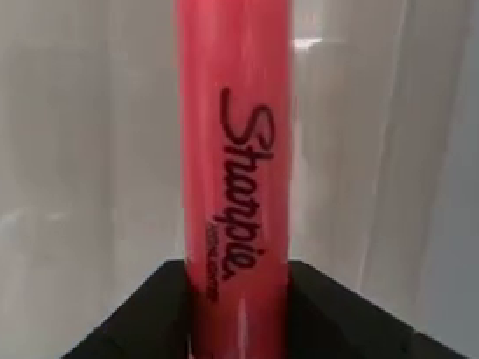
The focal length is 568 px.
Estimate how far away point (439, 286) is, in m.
0.15
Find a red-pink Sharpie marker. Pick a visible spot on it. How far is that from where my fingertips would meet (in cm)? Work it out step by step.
Where the fingertips would meet: at (240, 292), depth ≈ 11.0 cm
Red-pink Sharpie marker: at (230, 205), depth ≈ 8.6 cm
Forward = object depth - fingertip depth = 8.6 - 11.0 = -2.4 cm
Right of the fingertips ≈ -0.4 cm
Down from the fingertips ≈ -1.7 cm
Straight-line distance = √(forward² + right² + down²) = √((-2.4)² + (-0.4)² + (-1.7)²) = 3.0 cm
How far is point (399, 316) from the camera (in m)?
0.15
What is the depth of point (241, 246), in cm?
8.7
